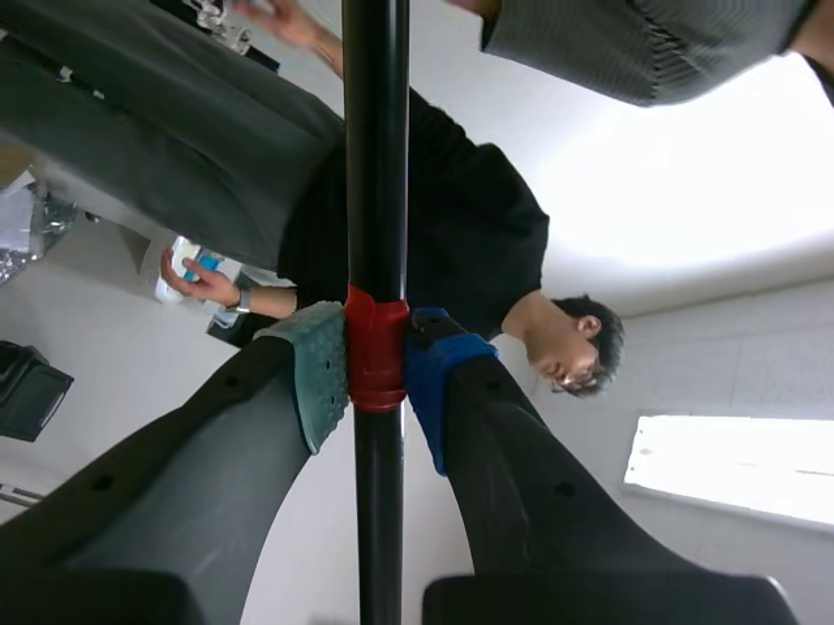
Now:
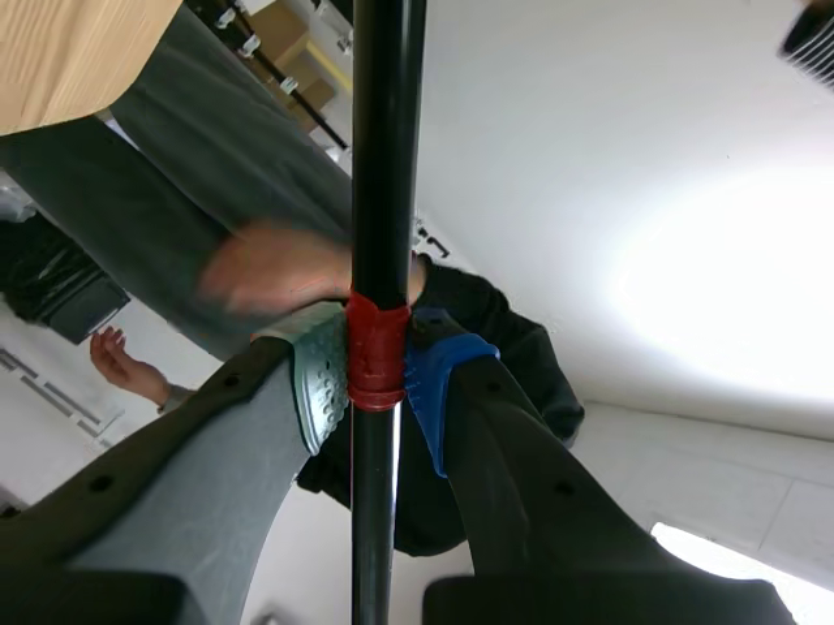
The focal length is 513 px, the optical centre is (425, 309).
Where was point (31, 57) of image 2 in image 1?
out of view
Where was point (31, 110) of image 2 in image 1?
out of view
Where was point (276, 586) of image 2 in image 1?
[316, 601]
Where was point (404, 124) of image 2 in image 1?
on the gripper
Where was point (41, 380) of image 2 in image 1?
[7, 488]
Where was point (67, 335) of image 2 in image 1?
[20, 435]
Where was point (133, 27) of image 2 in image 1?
out of view
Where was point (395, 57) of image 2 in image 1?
on the gripper
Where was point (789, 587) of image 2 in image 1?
[762, 430]
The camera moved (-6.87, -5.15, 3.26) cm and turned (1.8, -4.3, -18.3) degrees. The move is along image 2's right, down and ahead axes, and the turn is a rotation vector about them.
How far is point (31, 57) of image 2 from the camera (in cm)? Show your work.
Match in image 1: out of view, so can't triangulate
Depth ~ 28.1 cm
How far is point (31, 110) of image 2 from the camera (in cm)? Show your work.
Match in image 1: out of view, so can't triangulate
Depth ~ 32.0 cm
